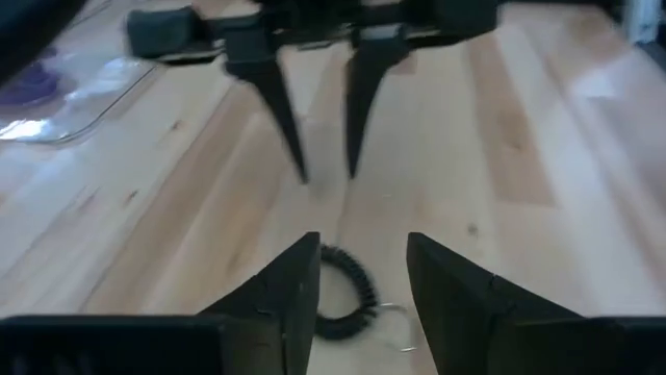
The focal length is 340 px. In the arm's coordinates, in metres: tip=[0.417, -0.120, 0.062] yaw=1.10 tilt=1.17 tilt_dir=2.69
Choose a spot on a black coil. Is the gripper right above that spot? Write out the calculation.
Black coil: at (334, 328)
Going straight down, the gripper lands at: (362, 343)
Error right in the picture ≈ -0.013 m
Error up in the picture ≈ 0.007 m
Picture right, in the arm's axes = (cos(yaw), sin(yaw)) = (cos(1.10), sin(1.10)) = (0.454, 0.891)
Picture up, in the arm's axes = (-sin(yaw), cos(yaw)) = (-0.891, 0.454)
Move = error right × picture right + error up × picture up = -0.013 × (0.454, 0.891) + 0.007 × (-0.891, 0.454) = (-0.012, -0.008) m
Goal = tip + move = (0.417, -0.120) + (-0.012, -0.008) = (0.405, -0.128) m
Distance to move = √((-0.012)² + (-0.008)²) = 0.014 m
Lined up (within 0.02 m)? 0.014 < 0.02, so yes
